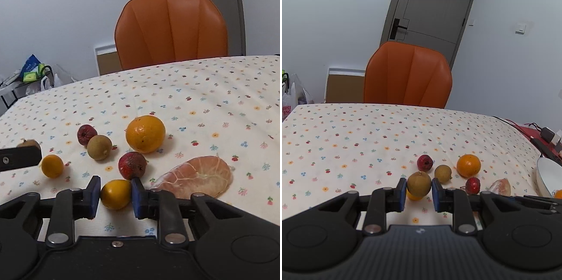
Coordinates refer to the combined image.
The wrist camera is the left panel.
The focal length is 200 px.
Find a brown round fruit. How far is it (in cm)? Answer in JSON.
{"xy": [100, 147], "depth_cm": 20.7}
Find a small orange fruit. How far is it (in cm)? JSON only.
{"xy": [52, 166], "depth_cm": 20.2}
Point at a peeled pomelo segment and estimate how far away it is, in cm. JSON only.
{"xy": [197, 176], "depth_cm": 14.5}
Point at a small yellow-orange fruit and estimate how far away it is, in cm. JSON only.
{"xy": [116, 194], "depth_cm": 12.9}
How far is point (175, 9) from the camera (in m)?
0.72
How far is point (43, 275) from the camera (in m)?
0.04
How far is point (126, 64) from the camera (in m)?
0.82
